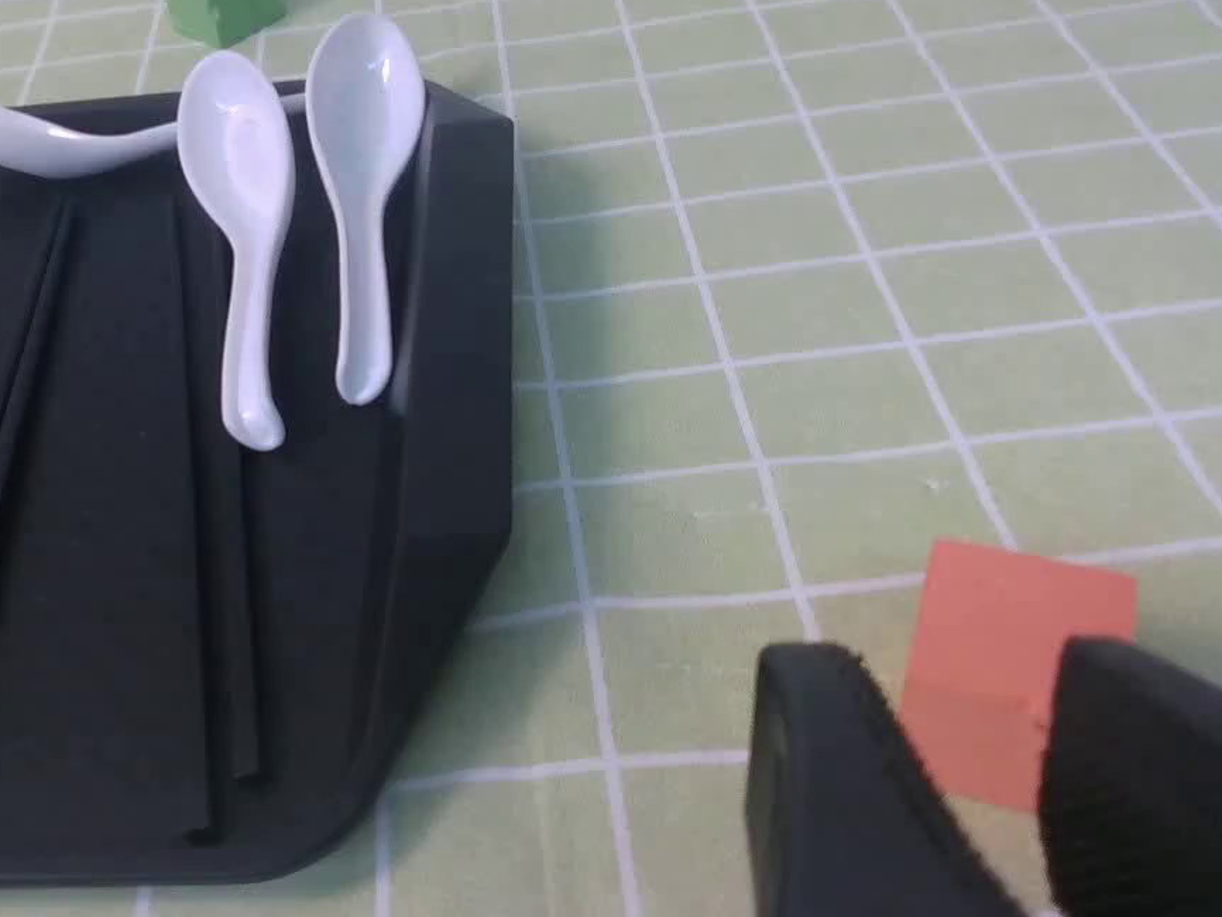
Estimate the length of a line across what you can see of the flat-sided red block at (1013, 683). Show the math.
Real size ≈ 4.8 cm
Endpoints: (990, 804), (1038, 556)
Apparent size = √((1038 - 990)² + (804 - 556)²) = 253 px
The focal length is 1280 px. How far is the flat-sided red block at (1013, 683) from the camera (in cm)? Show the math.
Distance = focal length · real size / apparent size = 1280 · 4.8 / 253 = 24.3 cm
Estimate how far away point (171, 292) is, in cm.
39.8
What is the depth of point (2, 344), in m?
0.39
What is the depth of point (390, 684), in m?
0.27
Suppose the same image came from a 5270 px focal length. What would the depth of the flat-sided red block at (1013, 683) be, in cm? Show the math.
Distance = focal length · real size / apparent size = 5270 · 4.8 / 253 = 100.0 cm
